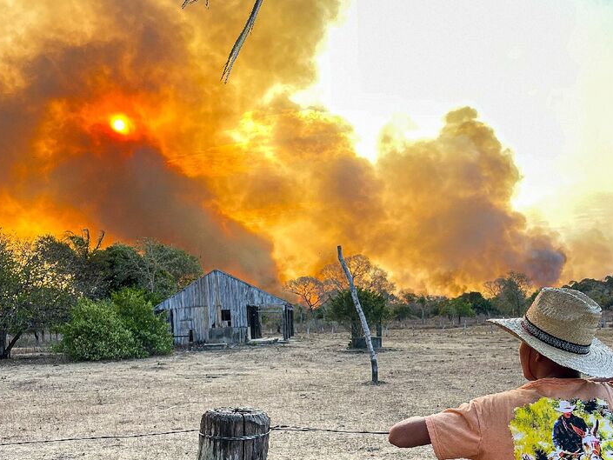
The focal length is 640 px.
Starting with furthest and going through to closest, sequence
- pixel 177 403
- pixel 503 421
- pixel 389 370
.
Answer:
pixel 389 370 > pixel 177 403 > pixel 503 421

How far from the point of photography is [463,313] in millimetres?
57439

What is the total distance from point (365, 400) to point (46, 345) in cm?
3550

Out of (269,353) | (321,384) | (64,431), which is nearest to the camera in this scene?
(64,431)

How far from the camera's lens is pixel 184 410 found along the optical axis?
12899 mm

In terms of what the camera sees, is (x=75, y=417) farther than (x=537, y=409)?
Yes

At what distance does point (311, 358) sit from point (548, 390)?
24550 millimetres

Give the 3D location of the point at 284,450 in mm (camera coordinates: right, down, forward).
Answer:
(-289, 2976, 8663)

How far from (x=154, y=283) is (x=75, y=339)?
80.5ft

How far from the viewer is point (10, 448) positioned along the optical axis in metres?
9.53

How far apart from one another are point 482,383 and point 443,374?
262 cm

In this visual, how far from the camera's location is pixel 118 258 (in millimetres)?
51481

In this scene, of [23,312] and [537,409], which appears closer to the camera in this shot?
[537,409]

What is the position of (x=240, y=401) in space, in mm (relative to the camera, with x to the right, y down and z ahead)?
(-1438, 3748, 14119)

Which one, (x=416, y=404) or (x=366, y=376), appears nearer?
(x=416, y=404)

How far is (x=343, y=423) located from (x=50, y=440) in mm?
4544

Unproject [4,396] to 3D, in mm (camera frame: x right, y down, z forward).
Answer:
(-7559, 4194, 16547)

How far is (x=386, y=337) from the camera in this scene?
1641 inches

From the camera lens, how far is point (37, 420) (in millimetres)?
12263

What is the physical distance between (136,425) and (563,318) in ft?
33.4

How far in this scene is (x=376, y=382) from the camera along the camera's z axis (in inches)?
650

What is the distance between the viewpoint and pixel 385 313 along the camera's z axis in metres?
35.5

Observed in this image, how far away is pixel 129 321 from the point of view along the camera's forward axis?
102 ft
